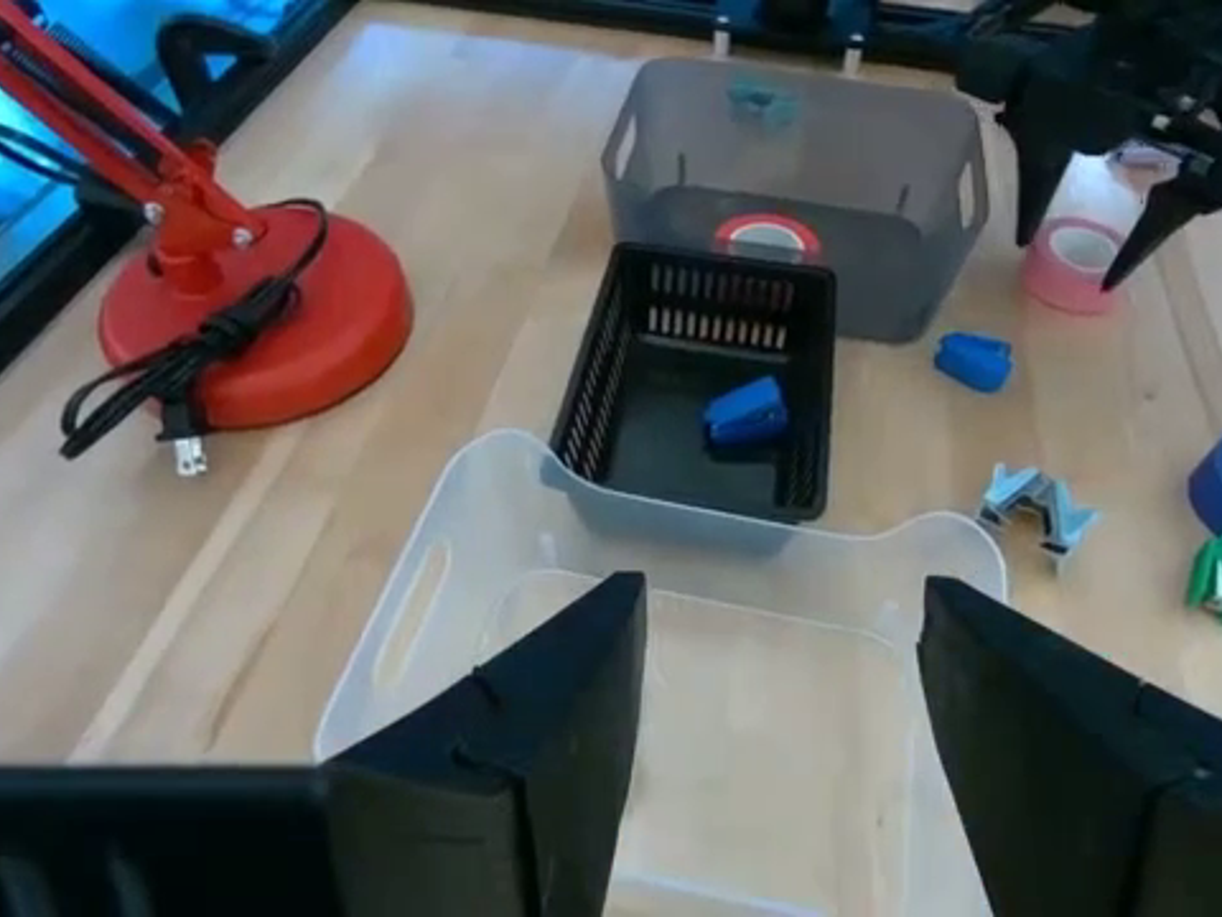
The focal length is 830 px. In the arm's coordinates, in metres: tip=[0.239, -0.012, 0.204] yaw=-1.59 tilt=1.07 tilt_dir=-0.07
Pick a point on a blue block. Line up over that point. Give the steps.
Blue block: at (744, 413)
Where the gripper would land: below the image
Error right in the image ~ 0.026 m
Error up in the image ~ 0.221 m
Image right, in the arm's axes = (cos(yaw), sin(yaw)) = (cos(-1.59), sin(-1.59)) = (-0.019, -1.000)
Image up, in the arm's axes = (-sin(yaw), cos(yaw)) = (1.000, -0.019)
Move = error right * image right + error up * image up = 0.026 * (-0.019, -1.000) + 0.221 * (1.000, -0.019) = (0.221, -0.030) m
Goal = tip + move = (0.239, -0.012) + (0.221, -0.030) = (0.460, -0.042) m
Length of the move = sqrt(0.221**2 + (-0.030)**2) = 0.223 m
Lined up already (within 0.02 m)? 0.223 >= 0.02, so no
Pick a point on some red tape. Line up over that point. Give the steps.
Red tape: at (765, 235)
Where the gripper would land: below the image
Error right in the image ~ 0.039 m
Error up in the image ~ 0.339 m
Image right, in the arm's axes = (cos(yaw), sin(yaw)) = (cos(-1.59), sin(-1.59)) = (-0.019, -1.000)
Image up, in the arm's axes = (-sin(yaw), cos(yaw)) = (1.000, -0.019)
Move = error right * image right + error up * image up = 0.039 * (-0.019, -1.000) + 0.339 * (1.000, -0.019) = (0.338, -0.045) m
Goal = tip + move = (0.239, -0.012) + (0.338, -0.045) = (0.577, -0.057) m
Length of the move = sqrt(0.338**2 + (-0.045)**2) = 0.341 m
Lined up already (within 0.02 m)? 0.341 >= 0.02, so no
